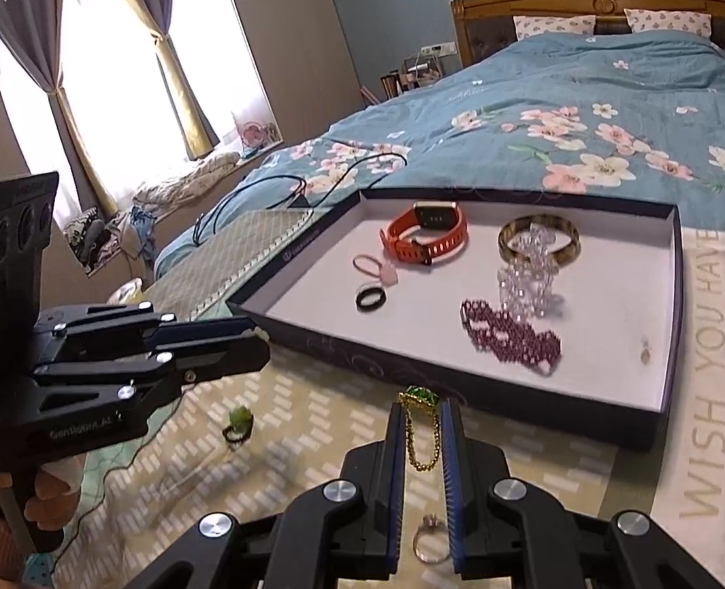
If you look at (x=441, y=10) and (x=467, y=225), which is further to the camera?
(x=441, y=10)

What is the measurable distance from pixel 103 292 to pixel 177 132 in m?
1.160

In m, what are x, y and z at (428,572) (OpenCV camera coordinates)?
(0.023, 0.113, 0.134)

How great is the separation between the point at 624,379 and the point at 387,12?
288.3cm

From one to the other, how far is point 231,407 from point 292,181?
76.4 cm

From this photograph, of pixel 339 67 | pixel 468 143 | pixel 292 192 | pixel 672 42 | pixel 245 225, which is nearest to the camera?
pixel 245 225

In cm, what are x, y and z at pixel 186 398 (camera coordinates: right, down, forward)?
(-13.5, 7.5, 27.5)

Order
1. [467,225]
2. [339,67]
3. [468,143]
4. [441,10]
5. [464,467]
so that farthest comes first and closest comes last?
[339,67], [441,10], [468,143], [467,225], [464,467]

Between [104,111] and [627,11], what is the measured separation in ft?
9.493

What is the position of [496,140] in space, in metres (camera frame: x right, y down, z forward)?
(0.214, -0.260, 0.606)

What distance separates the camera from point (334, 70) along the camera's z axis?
2.604 m

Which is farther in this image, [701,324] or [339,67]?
[339,67]

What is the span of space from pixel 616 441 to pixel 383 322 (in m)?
0.166

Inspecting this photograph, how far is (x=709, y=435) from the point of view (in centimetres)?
12.4

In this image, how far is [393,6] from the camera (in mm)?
2206

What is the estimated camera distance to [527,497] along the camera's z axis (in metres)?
0.071

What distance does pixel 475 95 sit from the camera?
990 mm

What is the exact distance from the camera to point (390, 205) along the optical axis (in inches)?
15.29

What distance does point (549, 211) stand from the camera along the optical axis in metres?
0.289

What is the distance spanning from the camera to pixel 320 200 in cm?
80.7

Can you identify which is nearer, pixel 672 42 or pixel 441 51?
pixel 672 42

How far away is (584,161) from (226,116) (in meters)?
2.602

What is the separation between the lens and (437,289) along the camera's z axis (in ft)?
0.912
